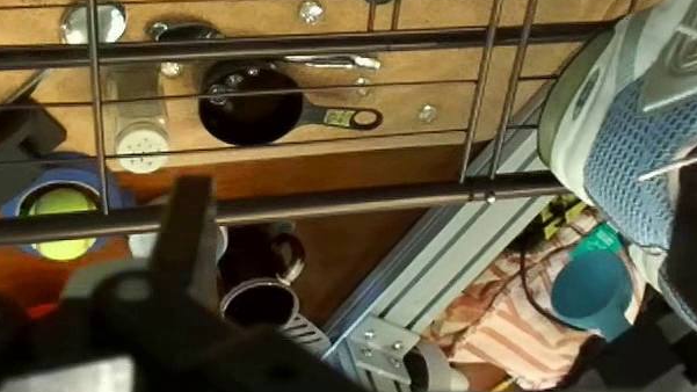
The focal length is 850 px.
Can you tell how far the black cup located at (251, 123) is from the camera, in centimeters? I'd estimate 75.2 cm.
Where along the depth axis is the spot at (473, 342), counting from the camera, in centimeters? Roughly 103.6 cm from the viewpoint.
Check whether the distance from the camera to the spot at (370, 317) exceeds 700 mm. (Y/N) Y
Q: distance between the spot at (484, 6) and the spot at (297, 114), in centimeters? Estimated: 19.4 cm.
